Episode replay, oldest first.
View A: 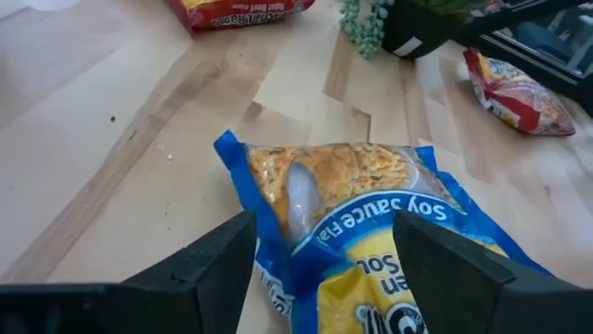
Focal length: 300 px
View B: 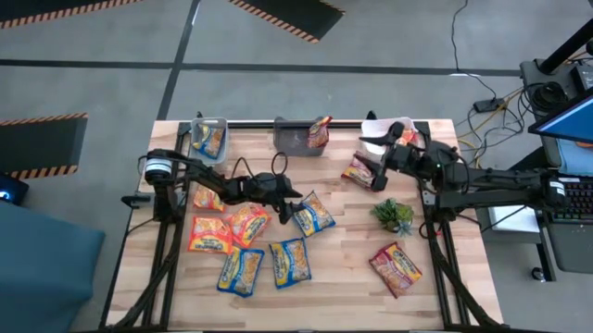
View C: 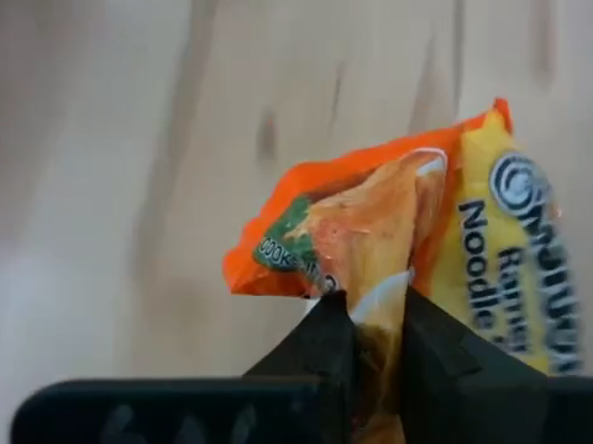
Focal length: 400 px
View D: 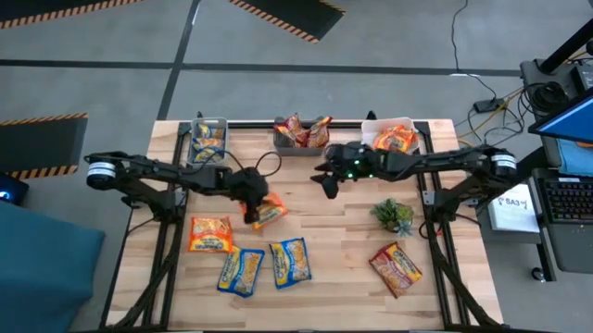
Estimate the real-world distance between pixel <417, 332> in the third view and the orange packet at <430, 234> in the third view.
The distance from pixel <417, 332> in the third view to the orange packet at <430, 234> in the third view is 35 millimeters.

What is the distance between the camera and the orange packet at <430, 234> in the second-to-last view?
The camera's distance to the orange packet at <430, 234> in the second-to-last view comes out to 101 millimeters.

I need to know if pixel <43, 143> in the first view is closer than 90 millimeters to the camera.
No

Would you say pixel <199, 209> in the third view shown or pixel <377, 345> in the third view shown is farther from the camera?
Between pixel <199, 209> in the third view shown and pixel <377, 345> in the third view shown, the object deeper in the scene is pixel <199, 209> in the third view shown.

